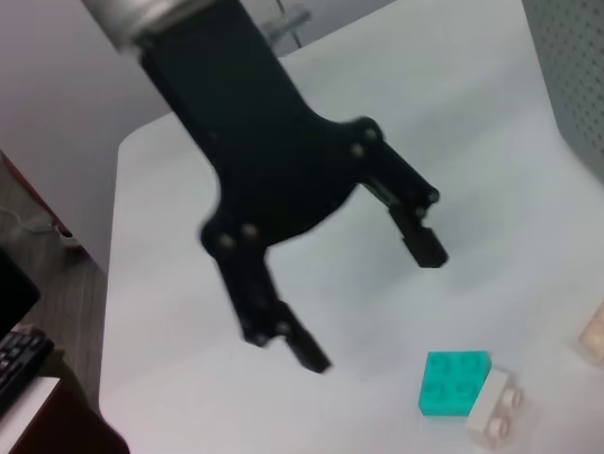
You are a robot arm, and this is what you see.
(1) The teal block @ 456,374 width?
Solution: 3.0 centimetres.
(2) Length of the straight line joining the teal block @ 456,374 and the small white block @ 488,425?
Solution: 3.3 centimetres.
